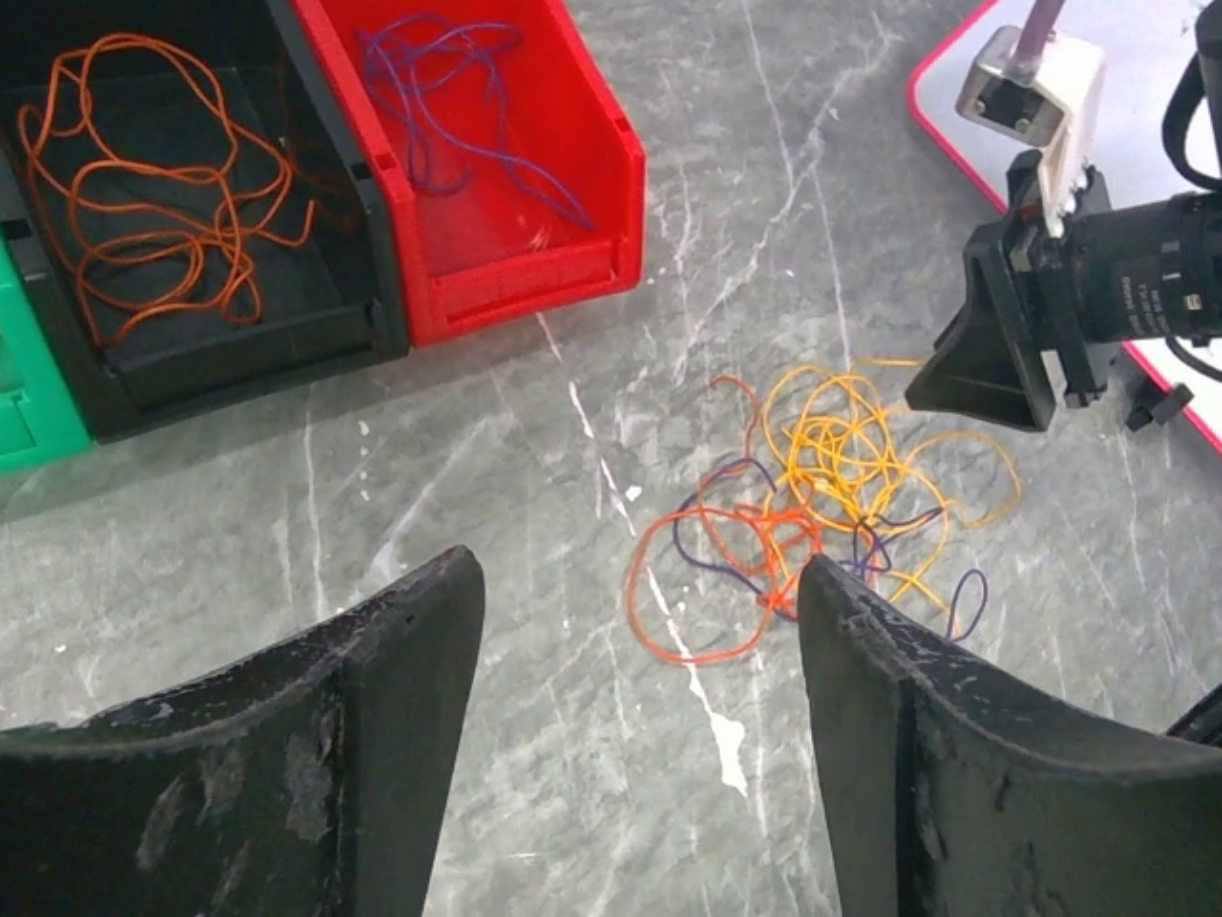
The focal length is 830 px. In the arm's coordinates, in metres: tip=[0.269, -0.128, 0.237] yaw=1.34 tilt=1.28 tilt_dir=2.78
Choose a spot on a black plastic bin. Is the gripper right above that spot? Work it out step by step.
Black plastic bin: at (193, 362)
Going straight down, the gripper lands at: (434, 681)
Gap right in the picture ≈ -0.107 m
Gap up in the picture ≈ 0.104 m
Picture right, in the arm's axes = (cos(yaw), sin(yaw)) = (cos(1.34), sin(1.34)) = (0.229, 0.973)
Picture up, in the arm's axes = (-sin(yaw), cos(yaw)) = (-0.973, 0.229)
Move = gap right · picture right + gap up · picture up = -0.107 · (0.229, 0.973) + 0.104 · (-0.973, 0.229) = (-0.126, -0.080) m
Goal = tip + move = (0.269, -0.128) + (-0.126, -0.080) = (0.143, -0.208) m
Distance to move = √((-0.126)² + (-0.080)²) = 0.149 m
Lined up (within 0.02 m)? 0.149 ≥ 0.02, so no
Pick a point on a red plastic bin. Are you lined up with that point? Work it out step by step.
Red plastic bin: at (529, 266)
Going straight down, the gripper lands at: (434, 681)
Gap right in the picture ≈ 0.015 m
Gap up in the picture ≈ 0.178 m
Picture right, in the arm's axes = (cos(yaw), sin(yaw)) = (cos(1.34), sin(1.34)) = (0.229, 0.973)
Picture up, in the arm's axes = (-sin(yaw), cos(yaw)) = (-0.973, 0.229)
Move = gap right · picture right + gap up · picture up = 0.015 · (0.229, 0.973) + 0.178 · (-0.973, 0.229) = (-0.170, 0.055) m
Goal = tip + move = (0.269, -0.128) + (-0.170, 0.055) = (0.099, -0.073) m
Distance to move = √((-0.170)² + 0.055²) = 0.179 m
Lined up (within 0.02 m)? 0.179 ≥ 0.02, so no
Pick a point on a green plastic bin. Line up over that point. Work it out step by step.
Green plastic bin: at (8, 428)
Going straight down, the gripper lands at: (434, 681)
Gap right in the picture ≈ -0.156 m
Gap up in the picture ≈ 0.070 m
Picture right, in the arm's axes = (cos(yaw), sin(yaw)) = (cos(1.34), sin(1.34)) = (0.229, 0.973)
Picture up, in the arm's axes = (-sin(yaw), cos(yaw)) = (-0.973, 0.229)
Move = gap right · picture right + gap up · picture up = -0.156 · (0.229, 0.973) + 0.070 · (-0.973, 0.229) = (-0.104, -0.136) m
Goal = tip + move = (0.269, -0.128) + (-0.104, -0.136) = (0.165, -0.264) m
Distance to move = √((-0.104)² + (-0.136)²) = 0.171 m
Already lined up (within 0.02 m)? 0.171 ≥ 0.02, so no
